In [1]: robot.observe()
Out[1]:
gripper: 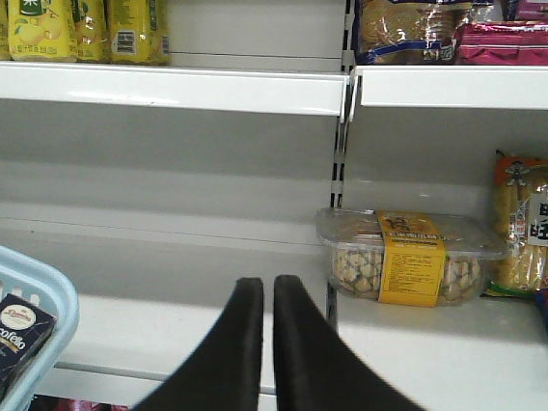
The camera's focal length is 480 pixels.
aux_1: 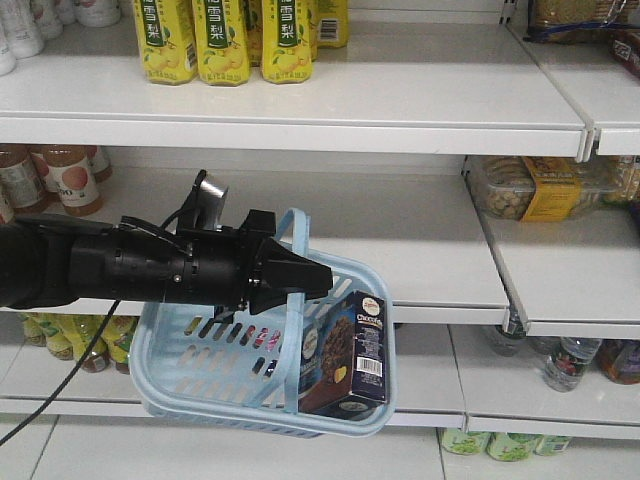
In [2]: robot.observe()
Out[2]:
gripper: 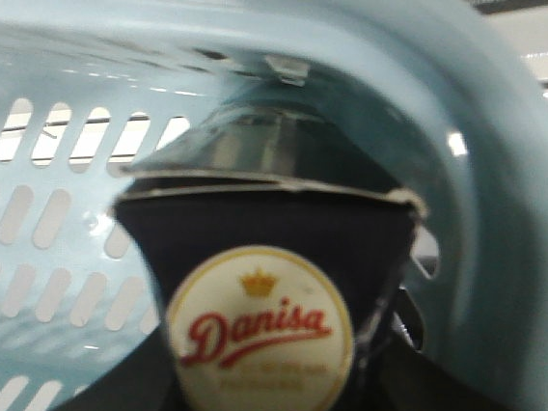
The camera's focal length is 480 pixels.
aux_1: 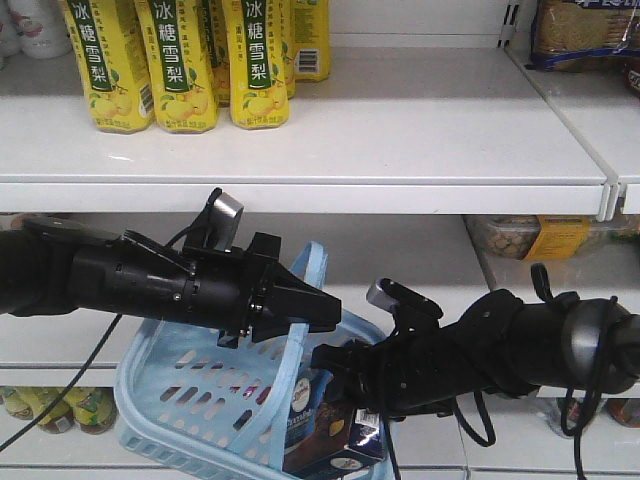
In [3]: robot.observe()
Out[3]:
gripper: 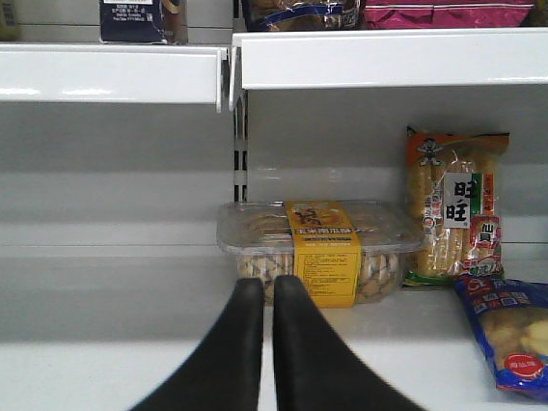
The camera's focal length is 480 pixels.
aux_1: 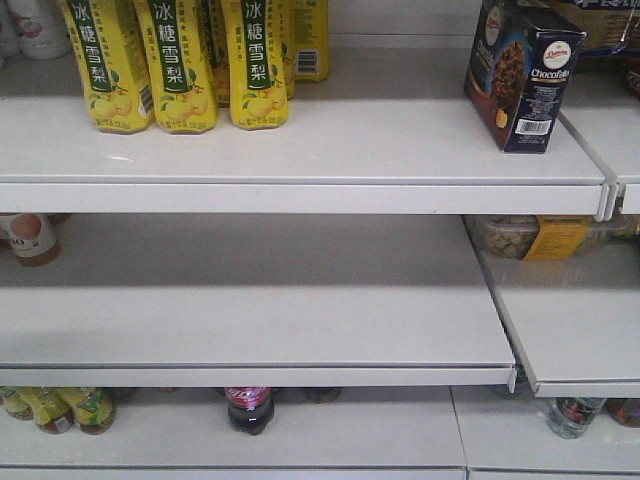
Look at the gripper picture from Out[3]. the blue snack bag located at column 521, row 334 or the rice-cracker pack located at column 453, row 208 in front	The blue snack bag
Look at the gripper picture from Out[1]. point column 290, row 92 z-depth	0.380 m
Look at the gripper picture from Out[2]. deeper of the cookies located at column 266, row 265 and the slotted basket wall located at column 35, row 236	The slotted basket wall
